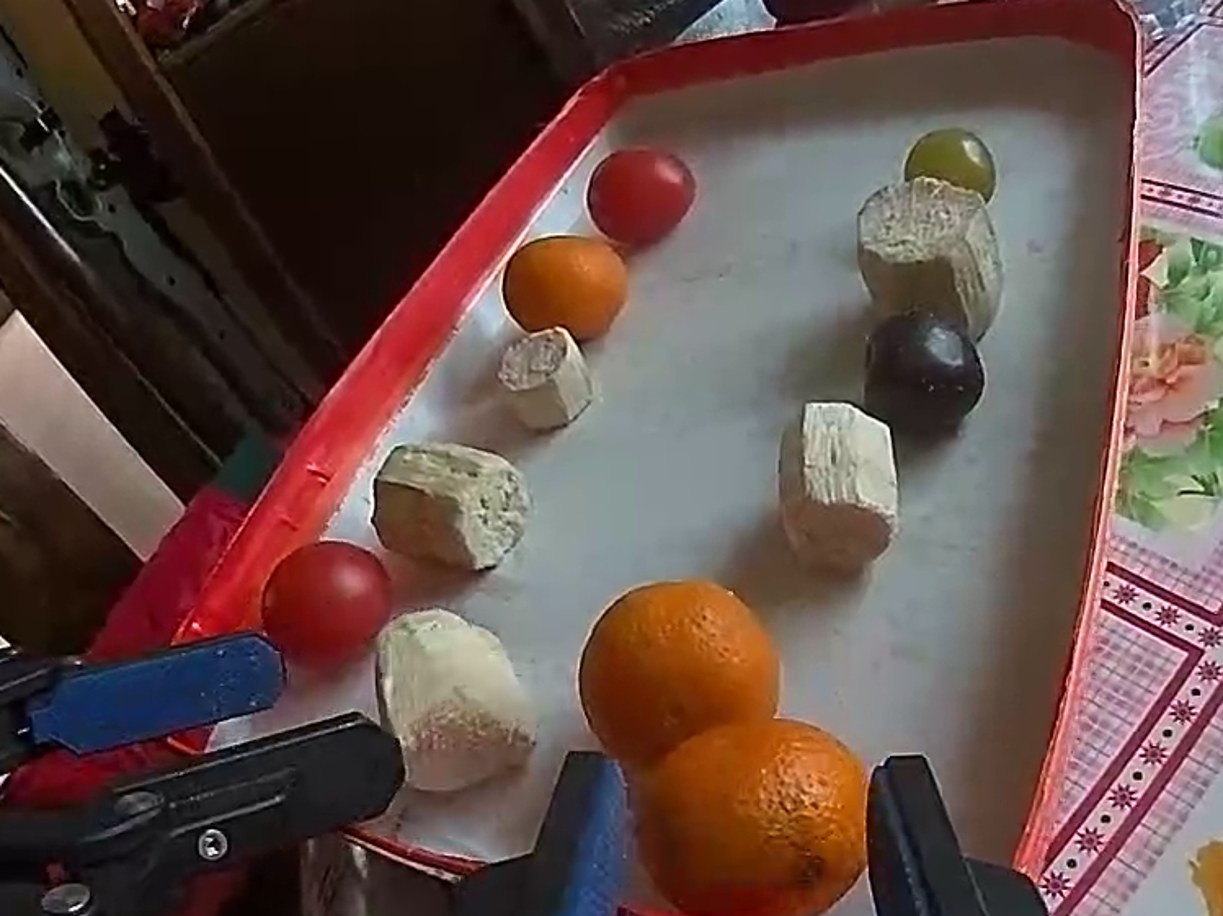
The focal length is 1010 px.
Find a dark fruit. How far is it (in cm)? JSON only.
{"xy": [920, 368], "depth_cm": 20.7}
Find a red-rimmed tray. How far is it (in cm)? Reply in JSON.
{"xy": [956, 649], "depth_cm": 18.1}
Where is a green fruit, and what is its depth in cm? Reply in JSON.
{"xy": [947, 154], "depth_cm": 25.5}
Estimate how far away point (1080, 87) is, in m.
0.291
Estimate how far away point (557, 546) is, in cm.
23.8
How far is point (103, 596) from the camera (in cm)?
63.9
